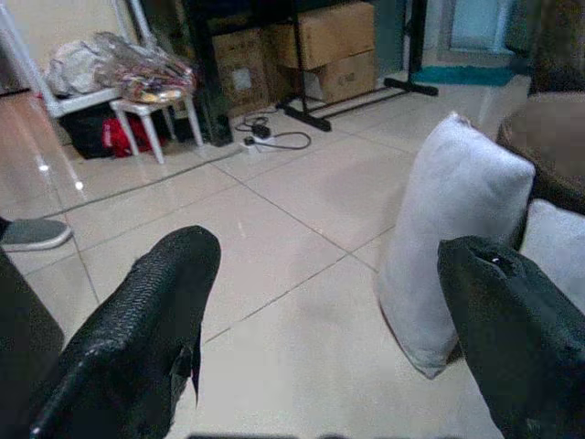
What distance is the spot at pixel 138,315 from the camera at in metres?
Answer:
approx. 0.063 meters
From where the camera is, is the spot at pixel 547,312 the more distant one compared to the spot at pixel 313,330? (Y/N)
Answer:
N
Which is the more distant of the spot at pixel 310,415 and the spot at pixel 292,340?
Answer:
the spot at pixel 292,340
